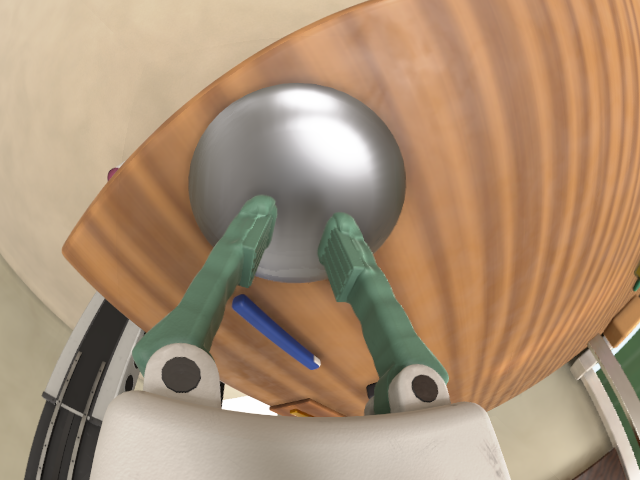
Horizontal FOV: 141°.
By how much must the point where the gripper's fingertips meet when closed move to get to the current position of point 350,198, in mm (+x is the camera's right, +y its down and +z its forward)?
(31, -21, 30)

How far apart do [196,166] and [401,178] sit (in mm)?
136

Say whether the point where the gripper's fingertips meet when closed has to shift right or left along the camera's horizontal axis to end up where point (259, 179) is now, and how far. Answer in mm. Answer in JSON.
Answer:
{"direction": "left", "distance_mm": 26}

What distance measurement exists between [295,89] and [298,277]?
138 mm

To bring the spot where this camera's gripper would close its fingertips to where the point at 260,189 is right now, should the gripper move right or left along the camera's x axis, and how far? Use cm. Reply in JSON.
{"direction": "left", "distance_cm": 2.6}

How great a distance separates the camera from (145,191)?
0.17 meters

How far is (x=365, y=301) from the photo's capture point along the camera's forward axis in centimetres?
10.0

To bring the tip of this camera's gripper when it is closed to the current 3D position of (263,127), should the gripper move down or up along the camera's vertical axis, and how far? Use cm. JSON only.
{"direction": "up", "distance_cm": 5.9}

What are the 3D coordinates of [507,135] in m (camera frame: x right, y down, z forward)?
(0.155, -0.086, 0.163)

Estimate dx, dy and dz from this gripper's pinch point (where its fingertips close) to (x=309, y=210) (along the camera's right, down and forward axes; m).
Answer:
(0.005, -0.013, 0.033)

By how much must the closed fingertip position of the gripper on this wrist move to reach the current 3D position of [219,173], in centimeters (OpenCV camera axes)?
(-5.1, -3.5, 1.4)

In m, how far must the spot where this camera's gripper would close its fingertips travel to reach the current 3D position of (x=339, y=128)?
0.06

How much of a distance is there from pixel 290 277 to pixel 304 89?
0.14m

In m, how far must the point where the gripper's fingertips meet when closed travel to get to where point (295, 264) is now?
0.06

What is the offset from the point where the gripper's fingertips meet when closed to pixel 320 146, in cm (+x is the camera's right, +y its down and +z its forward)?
(1.2, -4.9, 0.9)

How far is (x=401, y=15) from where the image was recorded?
115mm

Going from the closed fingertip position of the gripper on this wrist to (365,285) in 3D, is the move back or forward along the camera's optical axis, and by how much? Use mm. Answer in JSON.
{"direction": "back", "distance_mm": 34}

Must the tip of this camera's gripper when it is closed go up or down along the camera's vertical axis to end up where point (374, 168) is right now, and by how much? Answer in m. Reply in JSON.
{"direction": "up", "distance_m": 0.039}

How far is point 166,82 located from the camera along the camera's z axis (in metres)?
0.70

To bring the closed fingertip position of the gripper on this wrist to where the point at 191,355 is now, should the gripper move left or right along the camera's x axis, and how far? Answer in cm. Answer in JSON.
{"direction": "left", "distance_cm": 1.9}
